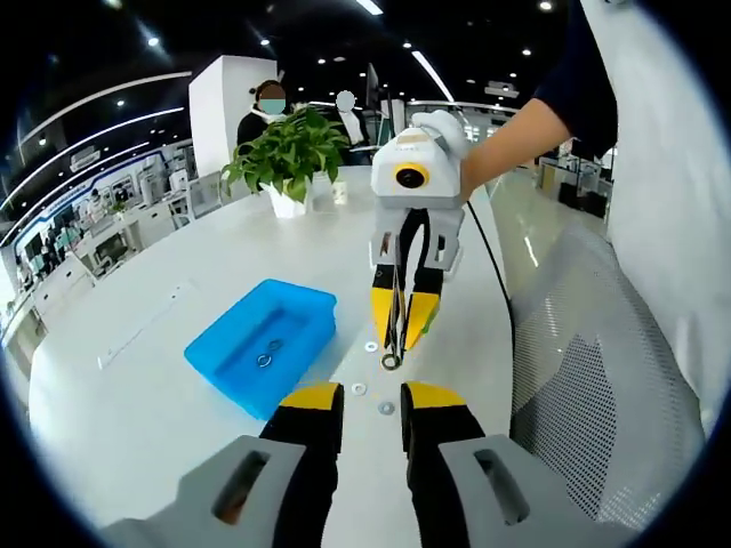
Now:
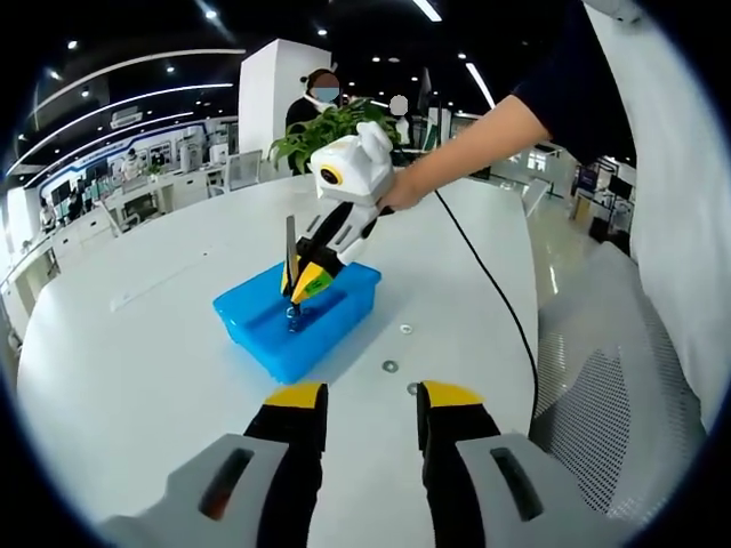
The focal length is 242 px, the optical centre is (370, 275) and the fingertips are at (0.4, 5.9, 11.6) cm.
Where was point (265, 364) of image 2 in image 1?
[241, 404]
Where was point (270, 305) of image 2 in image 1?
[240, 342]
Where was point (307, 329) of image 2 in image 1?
[276, 362]
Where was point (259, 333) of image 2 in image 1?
[232, 373]
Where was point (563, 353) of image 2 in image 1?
[538, 341]
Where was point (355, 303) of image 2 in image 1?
[317, 328]
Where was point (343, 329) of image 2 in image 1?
[310, 356]
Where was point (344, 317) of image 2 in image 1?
[309, 345]
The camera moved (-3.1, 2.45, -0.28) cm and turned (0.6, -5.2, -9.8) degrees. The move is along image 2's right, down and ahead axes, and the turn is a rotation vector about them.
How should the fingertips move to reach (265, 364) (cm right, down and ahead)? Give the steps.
Same point in image 1: (241, 404)
Lens distortion: too large to triangulate
Depth ≈ 19.5 cm
Right of the camera ≈ -9.6 cm
Down from the camera ≈ 8.2 cm
From the fingertips = (right, down, depth) - fingertips = (-9.6, 8.2, 19.5) - (0.4, 5.9, 11.6) = (-10.0, 2.3, 7.9) cm
Between the fingers? no
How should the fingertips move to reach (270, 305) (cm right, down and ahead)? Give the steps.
Same point in image 1: (240, 342)
Lens distortion: too large to triangulate
Depth ≈ 29.2 cm
Right of the camera ≈ -13.0 cm
Down from the camera ≈ 3.9 cm
From the fingertips = (right, down, depth) - fingertips = (-13.0, 3.9, 29.2) - (0.4, 5.9, 11.6) = (-13.4, -2.0, 17.6) cm
Between the fingers? no
